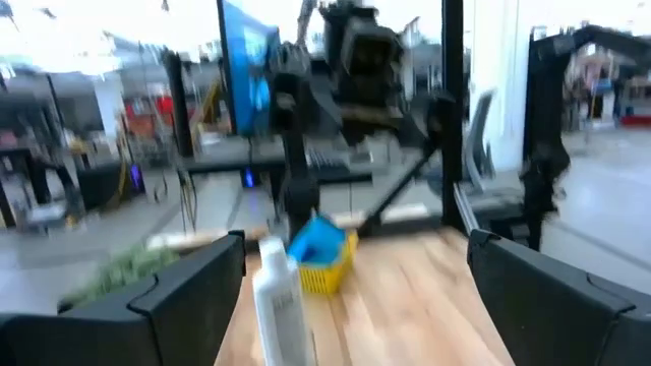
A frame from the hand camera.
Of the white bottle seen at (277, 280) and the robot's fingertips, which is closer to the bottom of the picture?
the white bottle seen at (277, 280)
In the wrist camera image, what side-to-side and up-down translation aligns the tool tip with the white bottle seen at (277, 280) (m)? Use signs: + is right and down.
(-0.066, +0.162)
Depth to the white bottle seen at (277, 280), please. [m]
0.356
